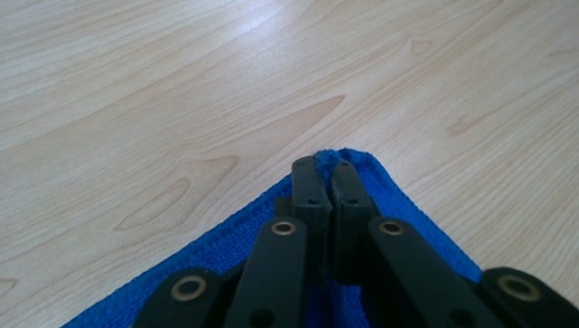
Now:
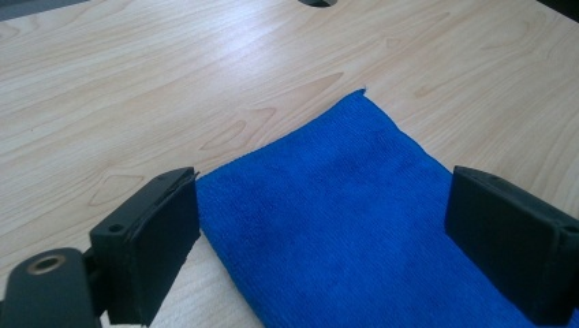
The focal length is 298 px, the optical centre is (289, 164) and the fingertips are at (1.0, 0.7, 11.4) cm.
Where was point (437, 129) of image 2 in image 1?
[480, 189]
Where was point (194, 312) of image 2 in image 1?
out of view
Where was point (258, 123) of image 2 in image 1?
[209, 183]
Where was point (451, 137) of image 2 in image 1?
[501, 203]
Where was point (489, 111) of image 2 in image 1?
[560, 158]
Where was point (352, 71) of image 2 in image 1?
[358, 94]
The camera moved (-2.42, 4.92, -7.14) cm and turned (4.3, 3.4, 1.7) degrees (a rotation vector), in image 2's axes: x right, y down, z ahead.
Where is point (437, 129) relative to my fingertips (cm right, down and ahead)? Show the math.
In image 1: (480, 189)
Lens distortion: small
Without the rotation = (480, 189) rotated by (-4.3, -3.4, -1.7) degrees = (458, 205)
Shift in y = 205 - 129 = 76 px
Pixels from centre = 205 - 164 = 41 px
Depth = (focal length * move down - pixels from centre * move ahead) / shift = (298 * 4.92 - 41 * (-7.14)) / 76 = (1466.16 - (-292.74)) / 76 = 1758.9 / 76 = 23.1 cm
Right of the camera = (x - centre x) * depth / focal length = (437 - 289) * 23.1 / 298 = 11.5 cm
Down from the camera = (y - centre y) * depth / focal length = (129 - 164) * 23.1 / 298 = -2.7 cm
Offset = (right, down, depth) - fingertips = (11.5, -2.7, 23.1) - (1.0, 0.7, 11.4) = (10.5, -3.4, 11.7) cm
Would the fingertips close on that exact spot? no
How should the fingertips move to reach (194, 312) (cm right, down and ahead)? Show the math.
In image 1: out of view, so can't triangulate
Depth ≈ 14.2 cm
Right of the camera = (x - centre x) * depth / focal length = (194 - 289) * 14.2 / 298 = -4.5 cm
Down from the camera = (y - centre y) * depth / focal length = (312 - 164) * 14.2 / 298 = 7.1 cm
Offset = (right, down, depth) - fingertips = (-4.5, 7.1, 14.2) - (1.0, 0.7, 11.4) = (-5.5, 6.4, 2.8) cm
Would the fingertips close on that exact spot? no
